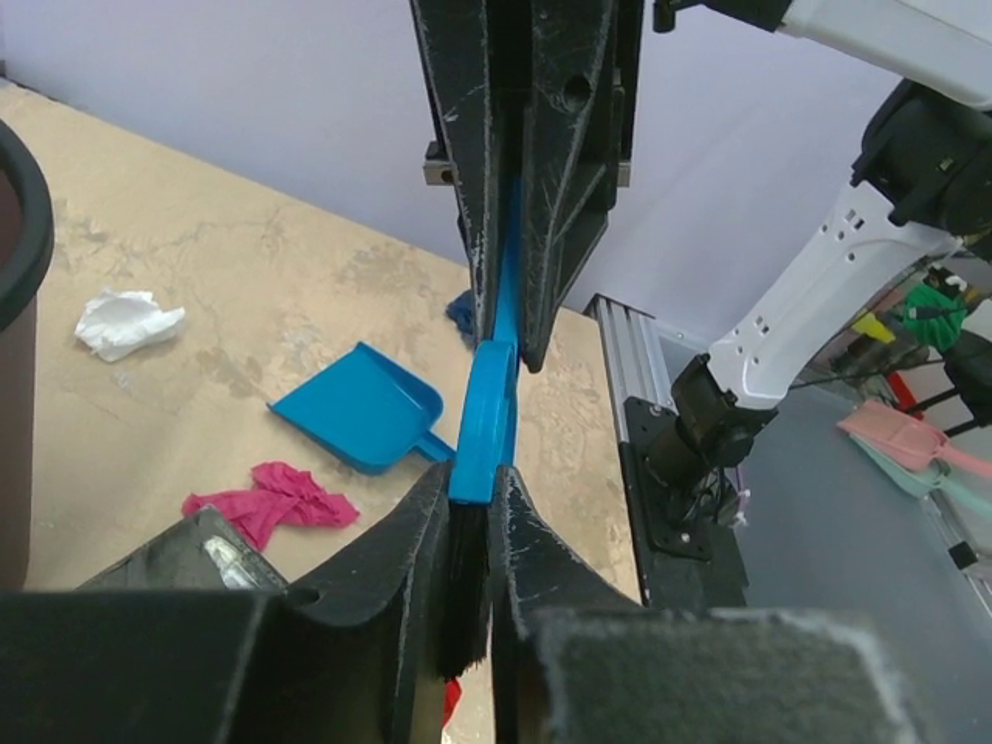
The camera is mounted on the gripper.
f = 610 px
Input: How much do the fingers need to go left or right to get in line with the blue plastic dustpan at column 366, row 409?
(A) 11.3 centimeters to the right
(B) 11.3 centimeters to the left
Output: (B)
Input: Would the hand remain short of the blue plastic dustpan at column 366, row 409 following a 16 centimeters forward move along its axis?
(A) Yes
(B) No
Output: (A)
